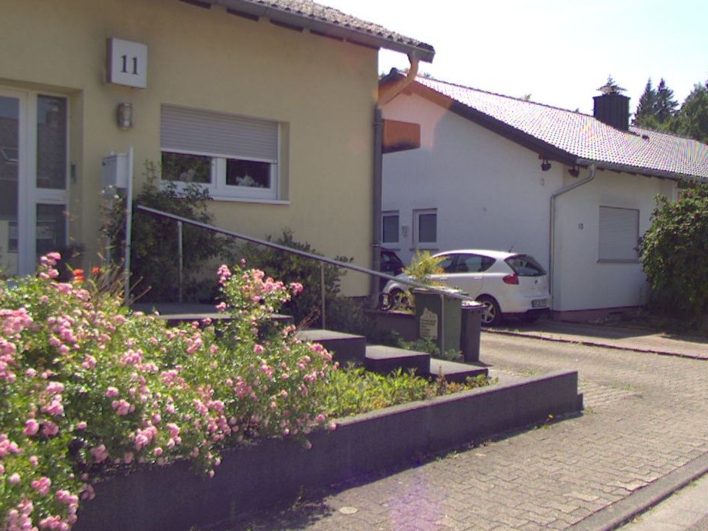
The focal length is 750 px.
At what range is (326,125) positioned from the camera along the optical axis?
953cm

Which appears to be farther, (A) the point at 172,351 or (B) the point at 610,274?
(B) the point at 610,274

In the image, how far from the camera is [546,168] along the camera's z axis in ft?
56.3

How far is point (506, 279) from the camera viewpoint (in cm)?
1562

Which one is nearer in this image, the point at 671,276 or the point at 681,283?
the point at 671,276

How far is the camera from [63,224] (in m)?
7.82

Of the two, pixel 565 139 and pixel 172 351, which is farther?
pixel 565 139

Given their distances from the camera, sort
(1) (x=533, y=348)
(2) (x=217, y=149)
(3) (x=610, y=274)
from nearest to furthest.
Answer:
1. (2) (x=217, y=149)
2. (1) (x=533, y=348)
3. (3) (x=610, y=274)

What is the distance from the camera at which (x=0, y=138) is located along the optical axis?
7432mm

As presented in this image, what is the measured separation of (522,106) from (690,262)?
837cm

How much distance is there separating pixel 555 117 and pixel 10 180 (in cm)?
1738

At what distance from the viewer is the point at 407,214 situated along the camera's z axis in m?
21.0

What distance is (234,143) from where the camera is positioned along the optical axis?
8880mm

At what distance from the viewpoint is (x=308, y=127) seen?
30.8ft

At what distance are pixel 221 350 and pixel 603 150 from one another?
1489 centimetres

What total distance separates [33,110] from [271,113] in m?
2.67

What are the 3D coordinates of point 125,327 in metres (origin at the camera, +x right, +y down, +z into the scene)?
(-1.52, 0.40, 5.02)

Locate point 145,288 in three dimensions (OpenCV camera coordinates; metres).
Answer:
(-2.19, 0.23, 7.90)

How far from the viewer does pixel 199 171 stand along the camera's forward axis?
7646 mm

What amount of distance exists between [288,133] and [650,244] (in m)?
9.89

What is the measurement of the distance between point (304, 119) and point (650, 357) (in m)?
6.42

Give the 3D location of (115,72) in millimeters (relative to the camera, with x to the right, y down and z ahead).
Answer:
(-2427, -1888, 7618)

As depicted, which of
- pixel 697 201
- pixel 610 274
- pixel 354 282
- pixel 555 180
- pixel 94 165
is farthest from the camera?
pixel 610 274
